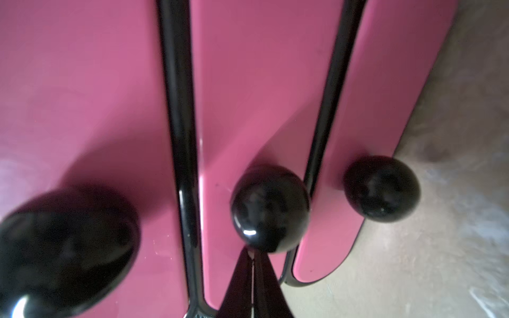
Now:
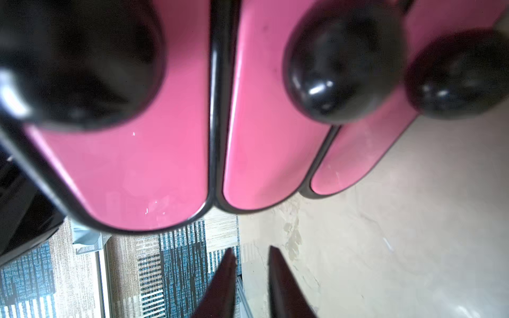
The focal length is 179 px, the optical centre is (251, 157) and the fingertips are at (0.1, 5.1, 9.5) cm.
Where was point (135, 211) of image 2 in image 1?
[144, 288]
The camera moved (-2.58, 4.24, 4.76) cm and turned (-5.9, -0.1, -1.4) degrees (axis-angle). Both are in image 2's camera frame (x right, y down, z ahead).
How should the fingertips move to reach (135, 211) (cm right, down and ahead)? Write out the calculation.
Match in image 1: (144, 288)
Lens distortion: small, but non-square pixels can throw off triangulation
Estimated depth ≈ 7.9 cm
Right of the camera ≈ -5.1 cm
Down from the camera ≈ 2.2 cm
Offset = (right, down, depth) - fingertips = (-5.1, 2.2, 7.9) - (0.1, 5.1, 9.5) = (-5.2, -2.9, -1.6) cm
Is that point where the fingertips would close? no
